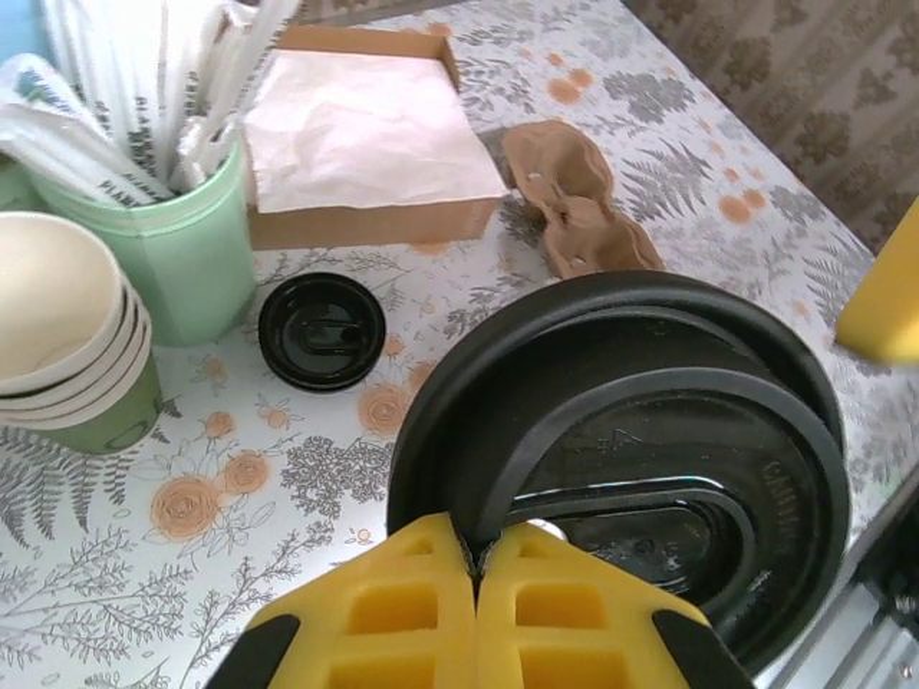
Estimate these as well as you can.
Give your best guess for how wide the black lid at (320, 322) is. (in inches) 3.5 in wide.
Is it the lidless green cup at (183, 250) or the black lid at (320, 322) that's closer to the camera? Looks like the lidless green cup.
